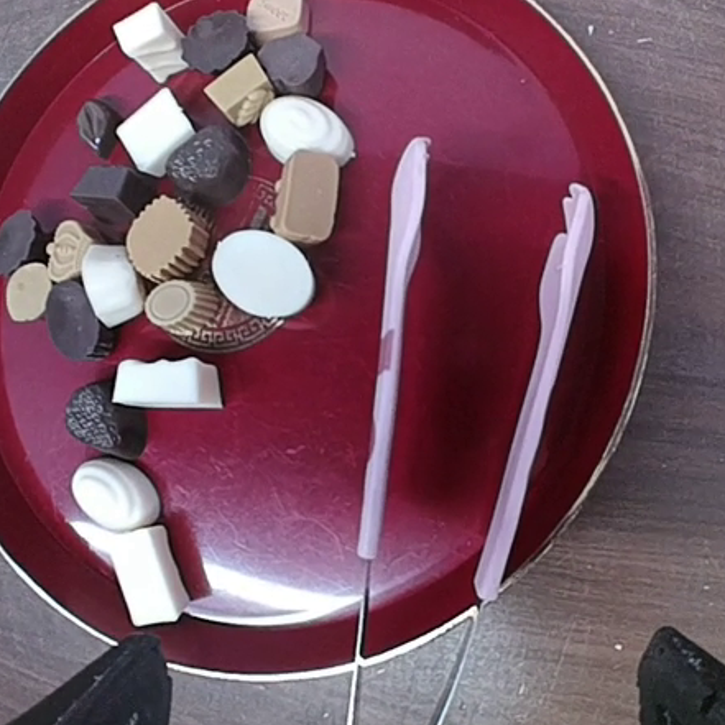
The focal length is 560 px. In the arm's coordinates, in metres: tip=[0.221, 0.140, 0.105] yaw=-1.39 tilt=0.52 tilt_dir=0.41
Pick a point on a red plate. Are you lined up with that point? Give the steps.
Red plate: at (459, 64)
Where the gripper would land: (436, 555)
Gap right in the image: about 0.016 m
Gap up in the image: about 0.184 m
Image right, in the arm's axes = (cos(yaw), sin(yaw)) = (cos(-1.39), sin(-1.39)) = (0.180, -0.984)
Image up, in the arm's axes = (-sin(yaw), cos(yaw)) = (0.984, 0.180)
Move = gap right * image right + gap up * image up = 0.016 * (0.180, -0.984) + 0.184 * (0.984, 0.180) = (0.184, 0.017) m
Goal = tip + move = (0.221, 0.140) + (0.184, 0.017) = (0.405, 0.157) m
Distance to move = sqrt(0.184^2 + 0.017^2) = 0.185 m
Lined up (within 0.02 m)? 0.185 >= 0.02, so no
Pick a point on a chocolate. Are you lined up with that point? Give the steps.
Chocolate: at (207, 171)
Where the gripper would land: (436, 555)
Gap right in the image: about -0.078 m
Gap up in the image: about 0.139 m
Image right, in the arm's axes = (cos(yaw), sin(yaw)) = (cos(-1.39), sin(-1.39)) = (0.180, -0.984)
Image up, in the arm's axes = (-sin(yaw), cos(yaw)) = (0.984, 0.180)
Move = gap right * image right + gap up * image up = -0.078 * (0.180, -0.984) + 0.139 * (0.984, 0.180) = (0.123, 0.102) m
Goal = tip + move = (0.221, 0.140) + (0.123, 0.102) = (0.344, 0.242) m
Distance to move = sqrt(0.123^2 + 0.102^2) = 0.160 m
Lined up (within 0.02 m)? 0.160 >= 0.02, so no
